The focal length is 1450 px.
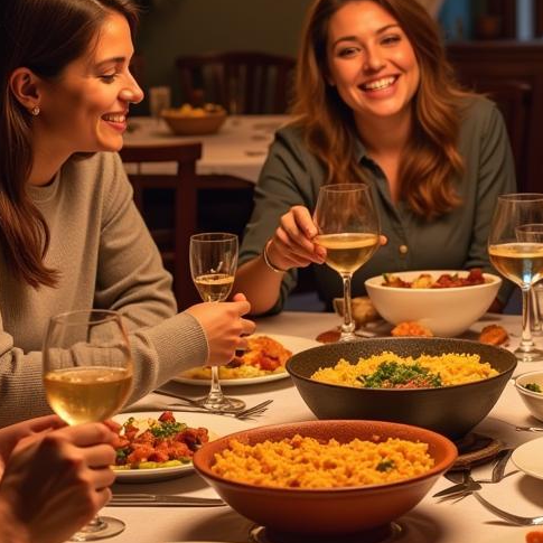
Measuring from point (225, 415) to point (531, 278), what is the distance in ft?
1.71

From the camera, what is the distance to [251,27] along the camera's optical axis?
8.26 meters

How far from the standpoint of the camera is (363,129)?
10.2 ft

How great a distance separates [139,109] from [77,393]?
5812 millimetres

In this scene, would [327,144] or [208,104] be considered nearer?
[327,144]

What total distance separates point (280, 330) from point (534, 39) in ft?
19.2

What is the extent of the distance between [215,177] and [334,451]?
11.3ft

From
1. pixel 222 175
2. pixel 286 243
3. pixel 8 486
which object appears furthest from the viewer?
pixel 222 175

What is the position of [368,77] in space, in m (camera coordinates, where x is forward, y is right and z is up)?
(3.00, 0.20, 0.40)

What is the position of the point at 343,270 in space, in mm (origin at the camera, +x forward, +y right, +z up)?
(2303, 114, 2)

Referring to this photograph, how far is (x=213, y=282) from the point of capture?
81.3 inches

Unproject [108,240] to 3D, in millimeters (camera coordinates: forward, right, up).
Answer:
(2481, -277, 54)

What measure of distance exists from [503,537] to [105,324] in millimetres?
444

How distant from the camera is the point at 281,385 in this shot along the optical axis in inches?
85.8

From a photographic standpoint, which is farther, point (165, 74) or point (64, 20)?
point (165, 74)

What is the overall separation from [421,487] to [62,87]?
1044 mm

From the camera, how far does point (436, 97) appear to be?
307cm

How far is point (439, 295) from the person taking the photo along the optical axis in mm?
2334

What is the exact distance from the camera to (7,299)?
7.27 ft

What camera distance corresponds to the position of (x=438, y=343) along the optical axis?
1.98 metres

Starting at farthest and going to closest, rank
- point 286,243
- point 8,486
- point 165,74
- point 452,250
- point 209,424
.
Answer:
point 165,74 > point 452,250 > point 286,243 > point 209,424 > point 8,486

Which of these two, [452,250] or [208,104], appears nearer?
[452,250]

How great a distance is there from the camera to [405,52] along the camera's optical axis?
3035 mm
